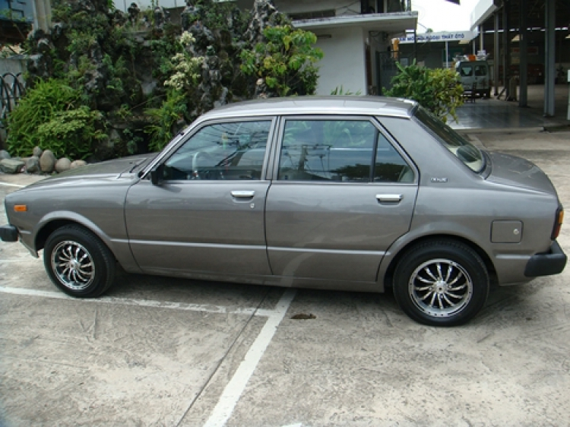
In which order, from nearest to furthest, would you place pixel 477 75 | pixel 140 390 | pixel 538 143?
1. pixel 140 390
2. pixel 538 143
3. pixel 477 75

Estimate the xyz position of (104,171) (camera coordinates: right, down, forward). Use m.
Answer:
(-1.70, -0.40, 5.04)

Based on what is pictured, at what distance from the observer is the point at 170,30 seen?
12.8 m

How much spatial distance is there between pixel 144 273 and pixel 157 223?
0.62 meters

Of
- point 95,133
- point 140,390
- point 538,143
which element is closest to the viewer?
point 140,390

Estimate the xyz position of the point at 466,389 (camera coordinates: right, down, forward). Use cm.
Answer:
(112, 109, 331)

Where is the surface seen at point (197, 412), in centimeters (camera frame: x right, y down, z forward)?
(-52, 119, 320)

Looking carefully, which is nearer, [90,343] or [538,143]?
[90,343]

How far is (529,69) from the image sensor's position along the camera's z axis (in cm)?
4225

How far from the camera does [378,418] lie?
308 cm

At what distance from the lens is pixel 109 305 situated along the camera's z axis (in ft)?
15.5

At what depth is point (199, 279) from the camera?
5008mm

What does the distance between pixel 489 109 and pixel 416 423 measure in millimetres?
22242

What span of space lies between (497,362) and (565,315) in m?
1.03

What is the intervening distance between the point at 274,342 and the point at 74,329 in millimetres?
1635

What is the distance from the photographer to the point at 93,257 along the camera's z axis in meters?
4.64

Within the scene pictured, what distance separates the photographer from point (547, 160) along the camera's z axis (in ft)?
35.1

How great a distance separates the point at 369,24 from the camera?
575 inches

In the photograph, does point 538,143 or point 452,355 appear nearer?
point 452,355

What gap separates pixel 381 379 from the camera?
3445 millimetres

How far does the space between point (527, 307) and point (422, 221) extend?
133 cm

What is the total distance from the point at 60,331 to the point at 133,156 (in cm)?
225

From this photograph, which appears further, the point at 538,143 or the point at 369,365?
the point at 538,143
